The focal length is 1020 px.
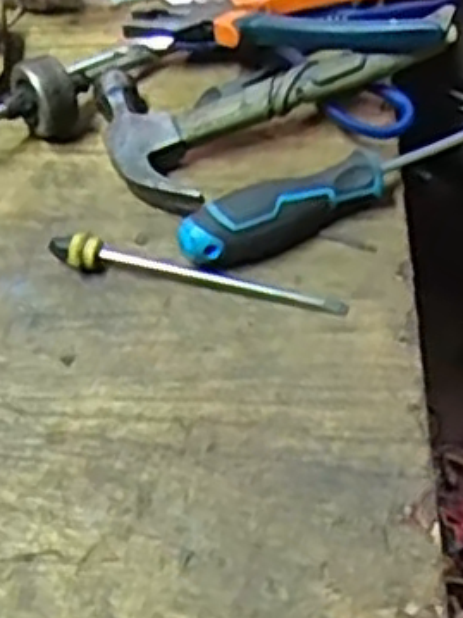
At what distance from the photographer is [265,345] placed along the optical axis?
1.692 ft

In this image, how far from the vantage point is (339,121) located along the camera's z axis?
0.579 metres

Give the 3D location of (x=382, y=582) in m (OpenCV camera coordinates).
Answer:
(0.064, 0.116, 0.448)

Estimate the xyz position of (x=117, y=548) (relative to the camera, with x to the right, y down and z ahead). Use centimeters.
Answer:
(-5.1, 10.6, 46.2)

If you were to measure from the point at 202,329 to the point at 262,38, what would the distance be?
0.591 feet

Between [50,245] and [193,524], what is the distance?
167 mm

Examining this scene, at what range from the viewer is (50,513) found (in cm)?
47.3

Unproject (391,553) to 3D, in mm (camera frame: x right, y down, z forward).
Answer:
(69, 105, 454)

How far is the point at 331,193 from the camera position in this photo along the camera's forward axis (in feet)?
1.752

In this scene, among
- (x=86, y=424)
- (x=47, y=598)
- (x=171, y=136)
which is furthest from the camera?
(x=171, y=136)

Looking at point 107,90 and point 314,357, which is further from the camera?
point 107,90

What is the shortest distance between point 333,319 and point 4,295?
0.173 m

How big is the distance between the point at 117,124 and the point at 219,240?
0.104 metres

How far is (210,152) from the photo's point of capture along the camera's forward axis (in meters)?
0.587

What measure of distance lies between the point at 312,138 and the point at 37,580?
28.8cm

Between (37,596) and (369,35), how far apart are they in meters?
0.333

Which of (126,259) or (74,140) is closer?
(126,259)

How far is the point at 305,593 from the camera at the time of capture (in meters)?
0.448

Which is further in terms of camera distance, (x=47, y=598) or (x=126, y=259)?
(x=126, y=259)

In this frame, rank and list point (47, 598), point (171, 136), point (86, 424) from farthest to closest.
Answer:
point (171, 136) > point (86, 424) > point (47, 598)

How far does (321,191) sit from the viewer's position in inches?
20.92

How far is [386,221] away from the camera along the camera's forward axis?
55.3cm

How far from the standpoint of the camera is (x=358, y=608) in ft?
1.455
